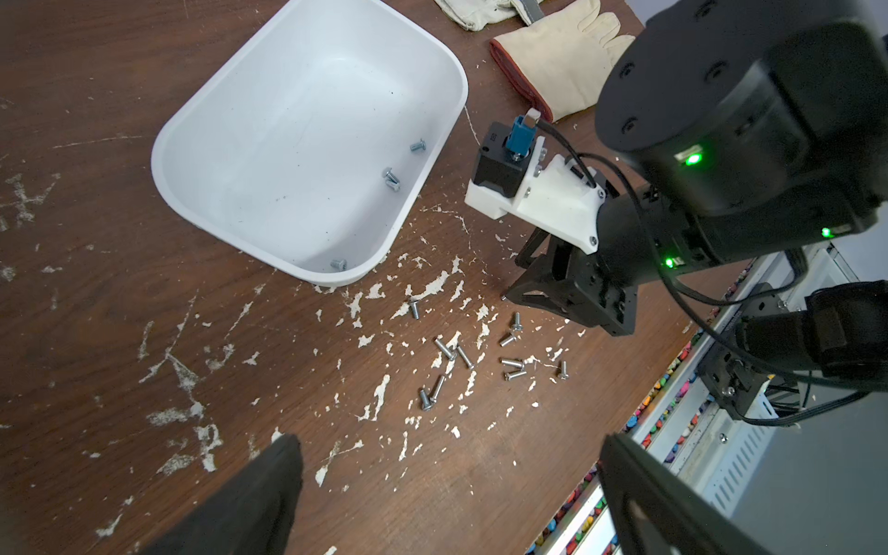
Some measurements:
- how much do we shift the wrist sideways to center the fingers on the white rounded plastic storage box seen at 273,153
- left 15.7 centimetres
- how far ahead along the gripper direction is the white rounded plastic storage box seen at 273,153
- 23.3 centimetres
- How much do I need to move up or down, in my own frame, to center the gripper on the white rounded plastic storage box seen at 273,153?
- up 5.2 centimetres
